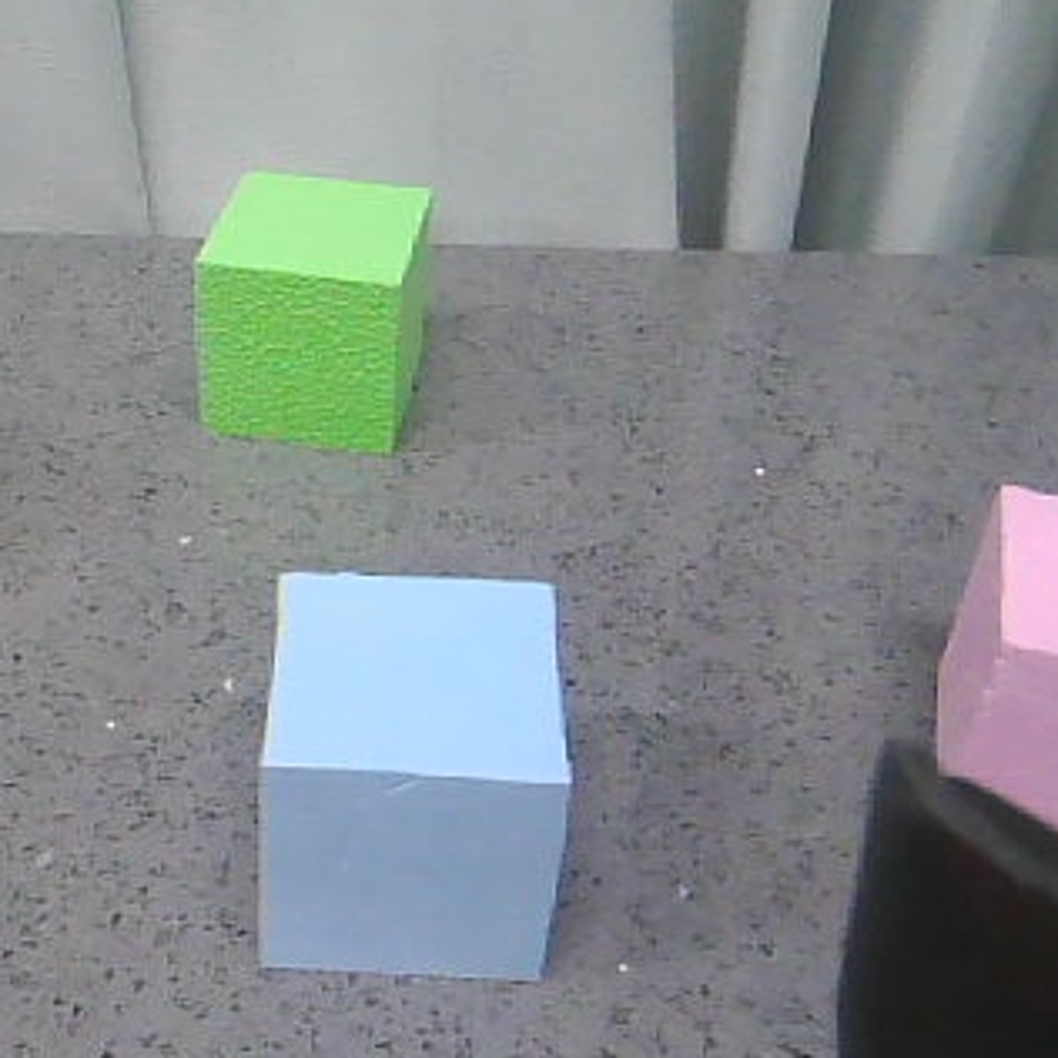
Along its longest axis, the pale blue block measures 83 mm.
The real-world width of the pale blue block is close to 58 mm.
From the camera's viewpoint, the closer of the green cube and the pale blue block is the pale blue block.
